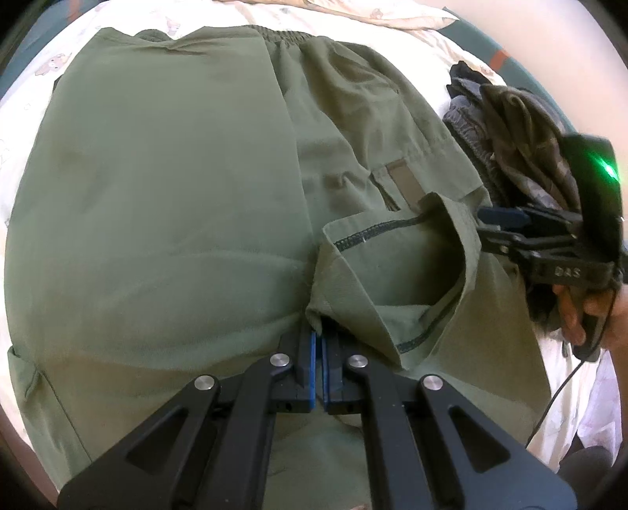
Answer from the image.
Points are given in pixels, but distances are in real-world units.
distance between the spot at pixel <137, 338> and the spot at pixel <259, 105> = 167 millimetres
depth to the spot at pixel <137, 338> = 90 millimetres
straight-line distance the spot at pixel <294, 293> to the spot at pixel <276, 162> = 81 millimetres
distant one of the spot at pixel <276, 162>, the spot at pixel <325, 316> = The spot at pixel <276, 162>
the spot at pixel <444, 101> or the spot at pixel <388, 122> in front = The spot at pixel <388, 122>
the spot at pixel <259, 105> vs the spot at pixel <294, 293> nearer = The spot at pixel <294, 293>
